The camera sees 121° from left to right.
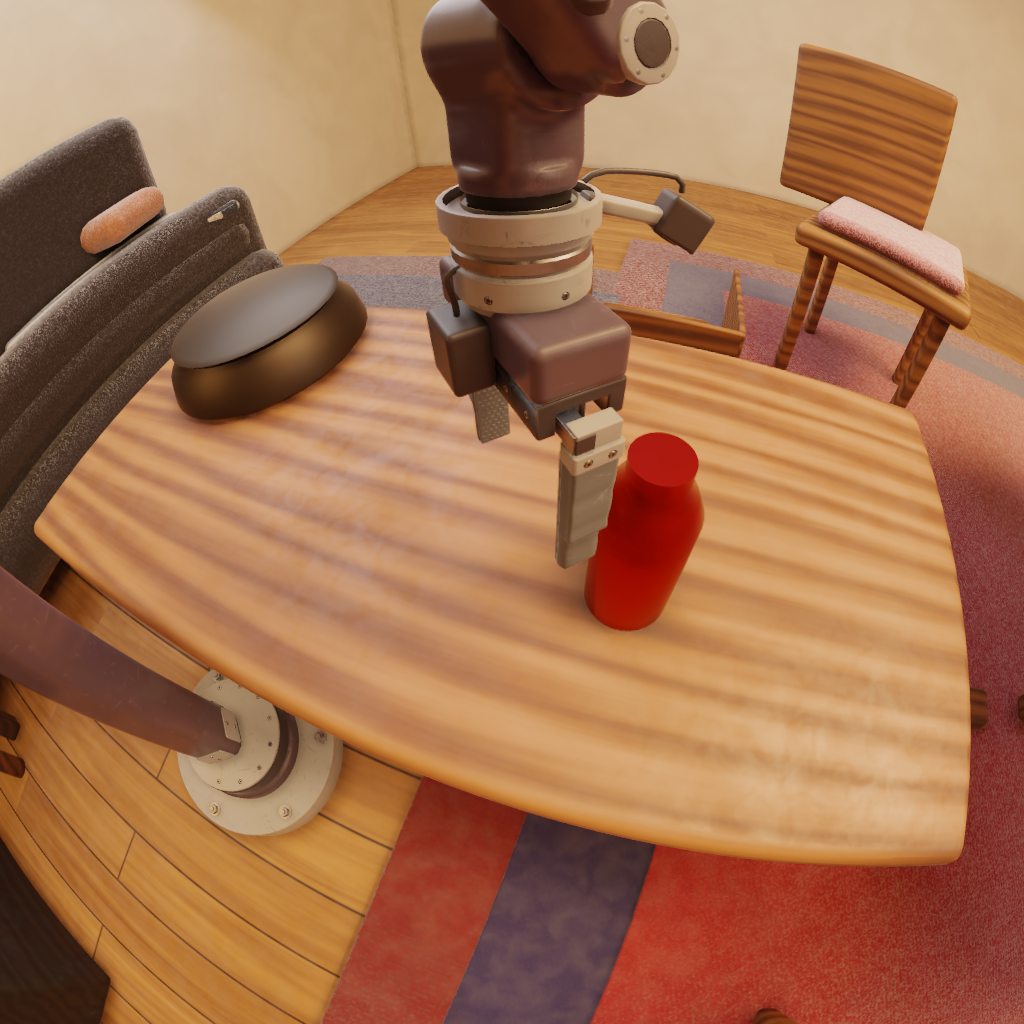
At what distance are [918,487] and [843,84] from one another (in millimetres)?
1179

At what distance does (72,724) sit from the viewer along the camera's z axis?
0.759 meters

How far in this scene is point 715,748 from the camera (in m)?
0.332

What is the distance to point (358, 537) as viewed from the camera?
0.476 m

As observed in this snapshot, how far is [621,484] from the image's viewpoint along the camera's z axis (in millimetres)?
295

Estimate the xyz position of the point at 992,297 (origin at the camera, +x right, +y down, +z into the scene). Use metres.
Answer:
(3.177, -1.418, 1.822)

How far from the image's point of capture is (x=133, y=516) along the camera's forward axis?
51.9cm

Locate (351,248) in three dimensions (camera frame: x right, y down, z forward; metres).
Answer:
(-0.795, -1.305, 2.060)

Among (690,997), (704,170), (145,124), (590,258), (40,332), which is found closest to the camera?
(590,258)

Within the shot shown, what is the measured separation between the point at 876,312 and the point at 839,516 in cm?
178.5

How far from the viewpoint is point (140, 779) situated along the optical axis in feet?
2.305

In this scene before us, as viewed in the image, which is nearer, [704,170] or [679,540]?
[679,540]

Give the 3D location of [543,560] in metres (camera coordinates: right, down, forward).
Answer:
(0.029, 0.045, 0.447)

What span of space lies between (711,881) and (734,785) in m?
0.466

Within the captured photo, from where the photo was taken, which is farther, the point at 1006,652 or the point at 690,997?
the point at 1006,652

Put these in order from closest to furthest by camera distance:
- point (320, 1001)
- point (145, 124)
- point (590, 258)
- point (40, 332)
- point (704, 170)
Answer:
point (590, 258), point (320, 1001), point (40, 332), point (145, 124), point (704, 170)

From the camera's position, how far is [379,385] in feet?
2.034

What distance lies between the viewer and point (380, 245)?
2035 mm

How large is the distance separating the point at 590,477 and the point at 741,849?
31.9 centimetres

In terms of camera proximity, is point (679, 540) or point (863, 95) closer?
point (679, 540)

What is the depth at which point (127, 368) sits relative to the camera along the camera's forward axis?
38.98 inches

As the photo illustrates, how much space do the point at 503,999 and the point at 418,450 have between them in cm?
83.0

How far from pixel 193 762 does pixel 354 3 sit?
3775 millimetres
